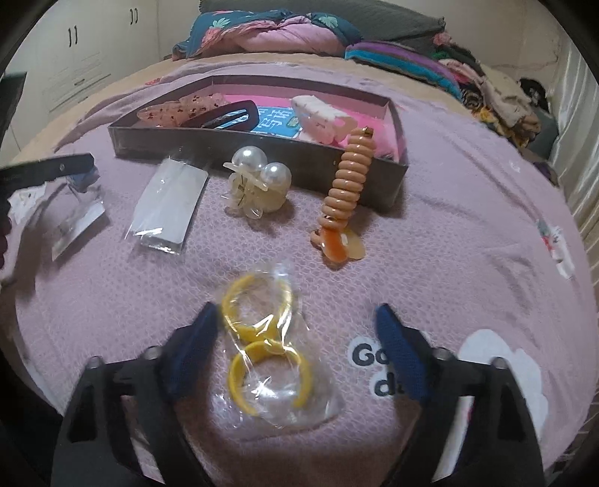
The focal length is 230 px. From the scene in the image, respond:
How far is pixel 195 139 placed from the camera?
15.2 cm

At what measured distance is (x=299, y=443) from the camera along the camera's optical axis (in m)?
0.073

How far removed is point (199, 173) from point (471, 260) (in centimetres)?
21.5

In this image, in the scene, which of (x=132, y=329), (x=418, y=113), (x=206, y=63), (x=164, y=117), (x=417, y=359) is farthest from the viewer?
(x=206, y=63)

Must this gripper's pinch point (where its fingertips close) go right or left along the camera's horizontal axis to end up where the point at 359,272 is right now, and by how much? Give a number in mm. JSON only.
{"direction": "right", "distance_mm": 34}

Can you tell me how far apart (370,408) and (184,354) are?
84 millimetres

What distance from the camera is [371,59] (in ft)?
2.558

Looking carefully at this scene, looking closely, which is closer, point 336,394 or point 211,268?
point 336,394

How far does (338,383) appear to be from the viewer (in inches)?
3.57

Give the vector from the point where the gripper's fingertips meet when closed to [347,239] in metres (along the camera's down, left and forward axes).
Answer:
(-0.040, -0.030, 0.009)

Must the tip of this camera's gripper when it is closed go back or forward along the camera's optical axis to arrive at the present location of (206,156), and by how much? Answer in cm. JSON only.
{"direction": "forward", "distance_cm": 3.5}

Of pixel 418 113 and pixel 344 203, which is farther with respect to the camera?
pixel 418 113

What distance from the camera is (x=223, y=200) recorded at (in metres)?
0.152

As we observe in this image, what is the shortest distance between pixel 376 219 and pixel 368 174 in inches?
1.22

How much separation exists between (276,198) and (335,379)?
0.348 feet

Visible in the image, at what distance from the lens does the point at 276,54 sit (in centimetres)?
84.0

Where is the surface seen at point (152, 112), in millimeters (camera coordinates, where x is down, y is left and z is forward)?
(-160, 174, 200)

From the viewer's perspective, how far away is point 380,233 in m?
0.143

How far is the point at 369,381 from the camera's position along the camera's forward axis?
0.091 meters

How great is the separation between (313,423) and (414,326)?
0.072 metres

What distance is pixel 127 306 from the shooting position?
0.100 m

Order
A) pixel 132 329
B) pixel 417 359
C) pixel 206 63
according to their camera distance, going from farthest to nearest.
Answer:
pixel 206 63
pixel 132 329
pixel 417 359

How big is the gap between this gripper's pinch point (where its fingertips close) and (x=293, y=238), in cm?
4.2

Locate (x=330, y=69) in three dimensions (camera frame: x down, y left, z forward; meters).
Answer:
(-0.487, -0.089, 0.493)

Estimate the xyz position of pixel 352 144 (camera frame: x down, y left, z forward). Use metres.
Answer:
(-0.058, -0.031, 0.119)

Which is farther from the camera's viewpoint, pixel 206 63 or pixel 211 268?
pixel 206 63

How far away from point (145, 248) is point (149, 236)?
0.012 meters
